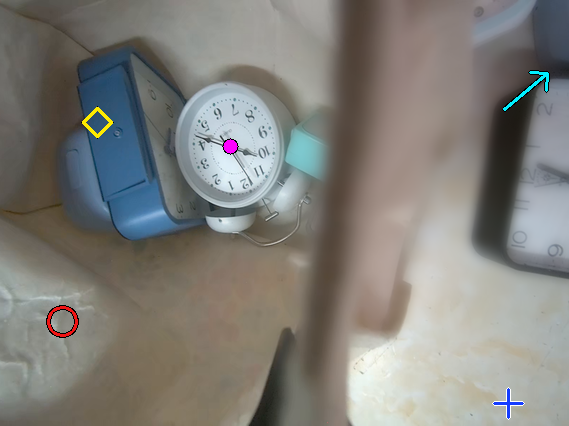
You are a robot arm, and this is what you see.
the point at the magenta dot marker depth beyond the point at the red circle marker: 53 mm.
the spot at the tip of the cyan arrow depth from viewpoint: 202 mm.
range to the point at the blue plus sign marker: 230 mm.
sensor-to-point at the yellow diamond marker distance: 189 mm.
